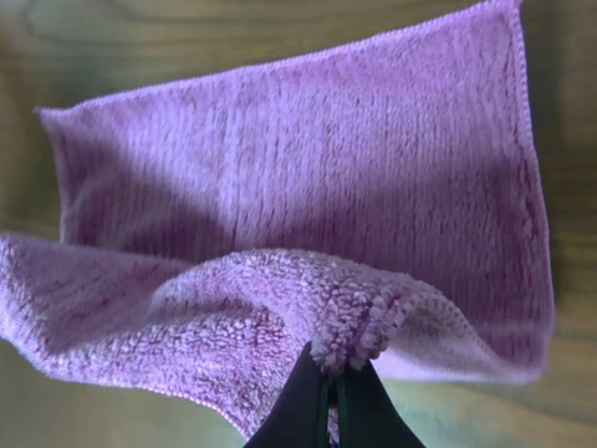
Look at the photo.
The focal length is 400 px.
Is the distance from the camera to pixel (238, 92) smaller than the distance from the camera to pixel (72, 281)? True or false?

false

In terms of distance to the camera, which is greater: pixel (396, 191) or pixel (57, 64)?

pixel (57, 64)

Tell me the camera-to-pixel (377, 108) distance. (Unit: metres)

0.197 m

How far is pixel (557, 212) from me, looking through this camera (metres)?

0.155 m

